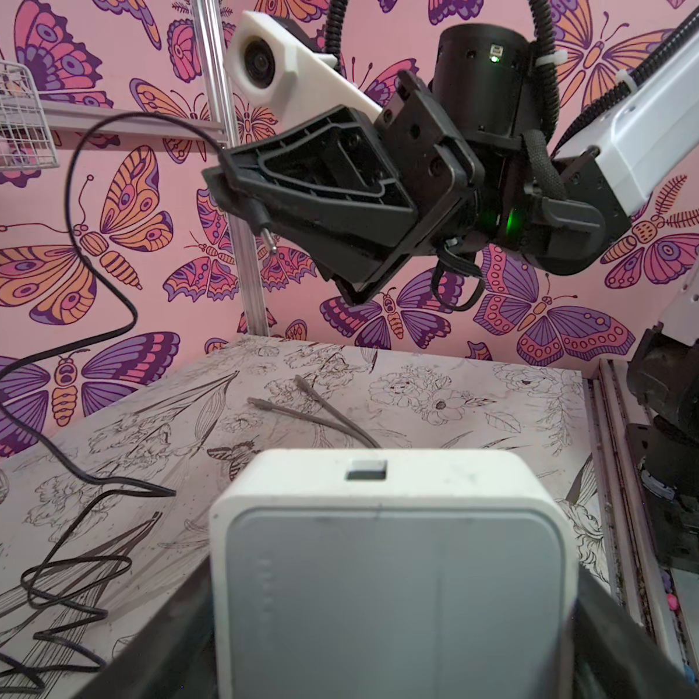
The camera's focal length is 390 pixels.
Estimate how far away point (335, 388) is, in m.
0.643
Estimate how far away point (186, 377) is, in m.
0.715
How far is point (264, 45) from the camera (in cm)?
20.3
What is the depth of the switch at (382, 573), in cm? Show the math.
Physical size ≈ 7.0 cm
Opposite edges: (212, 573), (578, 573)
Apparent size = 578 − 212 = 366 px
Depth = focal length × physical size / apparent size = 390 × 7.0 / 366 = 7.5 cm
